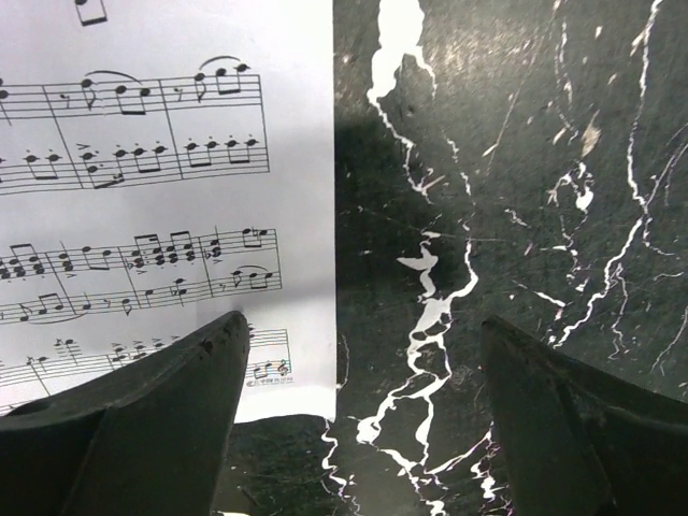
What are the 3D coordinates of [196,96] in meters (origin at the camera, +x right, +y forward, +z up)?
(-0.033, 0.106, 0.036)

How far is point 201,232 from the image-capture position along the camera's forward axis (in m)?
0.129

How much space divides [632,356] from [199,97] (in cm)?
21.8

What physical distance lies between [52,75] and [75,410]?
0.227 feet

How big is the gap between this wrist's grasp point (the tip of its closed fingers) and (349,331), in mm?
18

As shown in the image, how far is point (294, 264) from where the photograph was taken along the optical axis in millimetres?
142

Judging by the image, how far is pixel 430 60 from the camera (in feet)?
0.365

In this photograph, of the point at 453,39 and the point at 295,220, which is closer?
the point at 453,39

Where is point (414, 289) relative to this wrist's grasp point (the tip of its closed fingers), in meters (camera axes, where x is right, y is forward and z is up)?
(0.018, 0.009, 0.008)

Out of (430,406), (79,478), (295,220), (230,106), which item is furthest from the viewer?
(430,406)

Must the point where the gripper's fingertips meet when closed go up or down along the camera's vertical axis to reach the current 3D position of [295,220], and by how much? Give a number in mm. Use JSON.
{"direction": "up", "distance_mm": 30}

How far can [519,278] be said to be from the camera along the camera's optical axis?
0.539ft

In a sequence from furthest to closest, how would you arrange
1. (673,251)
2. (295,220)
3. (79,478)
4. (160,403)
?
(673,251)
(295,220)
(160,403)
(79,478)

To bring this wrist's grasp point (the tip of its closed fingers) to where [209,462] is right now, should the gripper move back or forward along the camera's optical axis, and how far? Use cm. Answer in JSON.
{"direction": "back", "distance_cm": 3.4}

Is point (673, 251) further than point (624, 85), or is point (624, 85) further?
point (673, 251)

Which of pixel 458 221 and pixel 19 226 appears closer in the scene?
pixel 19 226

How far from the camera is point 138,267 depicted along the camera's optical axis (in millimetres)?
131

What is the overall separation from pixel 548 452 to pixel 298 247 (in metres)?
0.084

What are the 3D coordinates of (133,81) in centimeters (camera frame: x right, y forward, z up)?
(-4.5, 10.2, 3.8)

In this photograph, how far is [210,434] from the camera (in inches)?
4.53

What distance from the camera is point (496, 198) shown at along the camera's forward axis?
140mm

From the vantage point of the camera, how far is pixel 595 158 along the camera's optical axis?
0.138 m

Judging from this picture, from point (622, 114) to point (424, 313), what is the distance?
0.088 meters

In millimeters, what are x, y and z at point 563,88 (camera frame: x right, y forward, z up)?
(59, 122, 46)

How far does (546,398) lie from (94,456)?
0.080 meters

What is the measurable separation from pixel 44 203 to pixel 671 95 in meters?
0.171

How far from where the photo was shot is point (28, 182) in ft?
0.365
